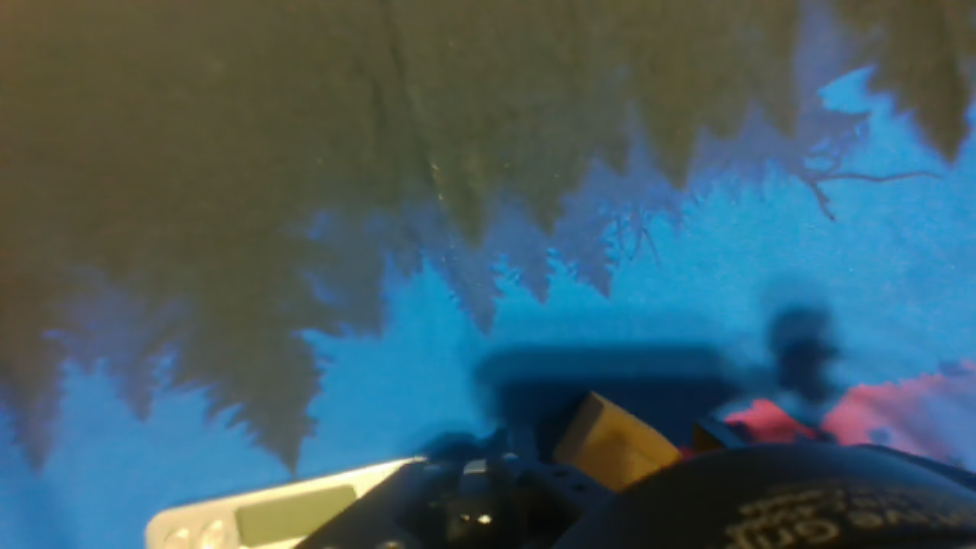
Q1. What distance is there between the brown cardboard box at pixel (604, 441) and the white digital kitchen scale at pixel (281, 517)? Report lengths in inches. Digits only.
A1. 4.7

